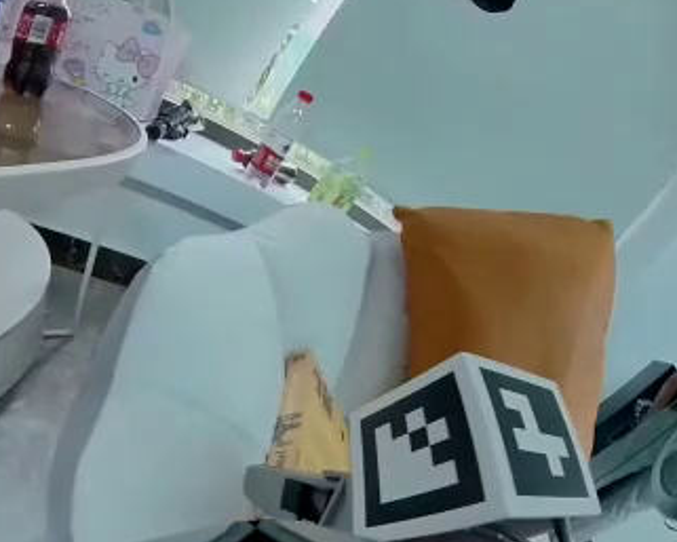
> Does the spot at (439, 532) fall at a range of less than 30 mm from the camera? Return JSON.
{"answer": false}
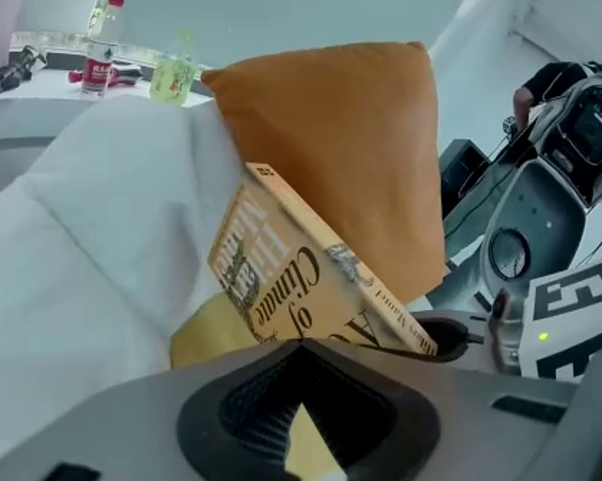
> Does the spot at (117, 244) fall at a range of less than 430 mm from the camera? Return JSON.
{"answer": true}
